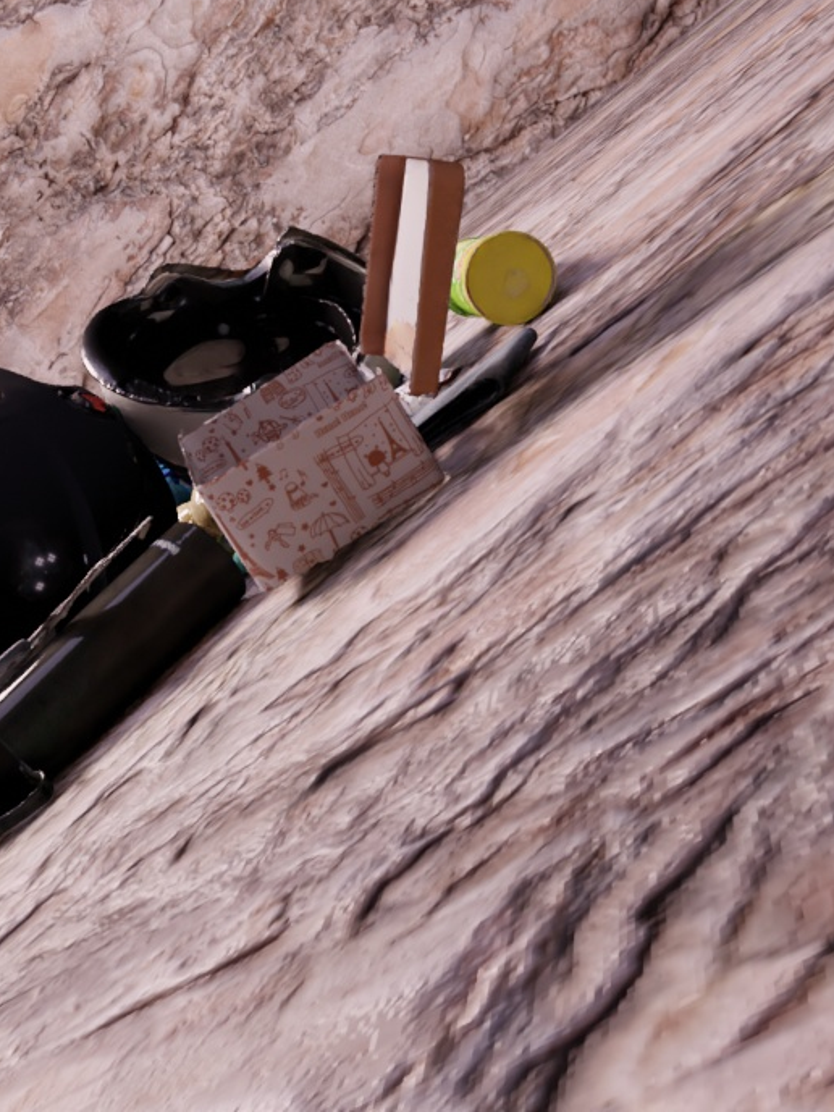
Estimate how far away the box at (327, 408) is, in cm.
90.4
